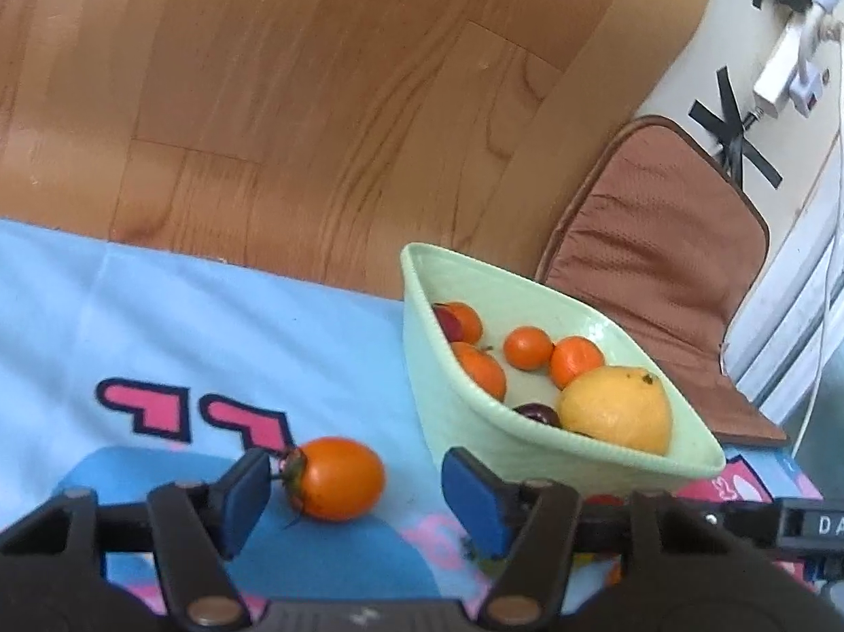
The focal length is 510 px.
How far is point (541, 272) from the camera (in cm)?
42.7
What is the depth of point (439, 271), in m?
0.319
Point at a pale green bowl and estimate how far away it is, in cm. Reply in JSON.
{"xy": [495, 425], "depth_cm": 17.8}
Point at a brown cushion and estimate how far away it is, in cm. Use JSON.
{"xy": [664, 283], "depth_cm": 47.5}
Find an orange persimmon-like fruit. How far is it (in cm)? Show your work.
Position in the image: (335, 478)
Edges: (333, 436), (333, 521)
Size in the image = 521 − 436 = 85 px
True size ≈ 2.9 cm
Distance = focal length × true size / size in the image = 510 × 2.9 / 85 = 17.4 cm
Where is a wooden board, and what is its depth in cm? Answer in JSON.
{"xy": [216, 66], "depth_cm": 27.3}
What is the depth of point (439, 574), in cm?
17.0
